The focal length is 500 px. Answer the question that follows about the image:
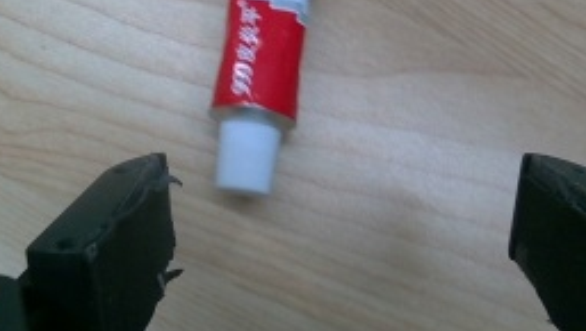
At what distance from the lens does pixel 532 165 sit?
0.090m

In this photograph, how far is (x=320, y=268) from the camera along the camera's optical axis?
0.129m

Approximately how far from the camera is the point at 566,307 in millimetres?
80

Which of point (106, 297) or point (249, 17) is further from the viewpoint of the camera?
point (249, 17)

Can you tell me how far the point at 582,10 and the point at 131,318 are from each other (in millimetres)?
145

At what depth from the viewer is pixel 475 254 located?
13.2 centimetres

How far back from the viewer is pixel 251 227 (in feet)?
0.423

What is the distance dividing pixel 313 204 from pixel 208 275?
0.106ft

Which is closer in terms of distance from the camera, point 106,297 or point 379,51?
point 106,297

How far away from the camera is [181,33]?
134mm

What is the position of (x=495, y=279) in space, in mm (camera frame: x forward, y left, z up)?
(132, -54, -30)

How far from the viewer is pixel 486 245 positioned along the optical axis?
0.434ft

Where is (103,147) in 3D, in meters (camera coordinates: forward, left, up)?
(0.129, 0.049, 0.005)

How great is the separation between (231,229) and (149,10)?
63mm

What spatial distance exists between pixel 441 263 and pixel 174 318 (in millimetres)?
70

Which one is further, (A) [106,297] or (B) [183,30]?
(B) [183,30]

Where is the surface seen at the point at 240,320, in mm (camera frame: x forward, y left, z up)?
(126, 13, -39)

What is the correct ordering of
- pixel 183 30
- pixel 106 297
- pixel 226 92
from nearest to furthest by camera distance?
1. pixel 106 297
2. pixel 226 92
3. pixel 183 30

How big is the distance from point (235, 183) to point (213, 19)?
1.95 inches

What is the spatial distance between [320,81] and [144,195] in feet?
0.223

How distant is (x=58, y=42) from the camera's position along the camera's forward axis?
0.131 metres

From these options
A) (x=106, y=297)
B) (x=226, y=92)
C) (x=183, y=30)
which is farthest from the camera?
(x=183, y=30)

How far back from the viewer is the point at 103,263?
2.68 inches
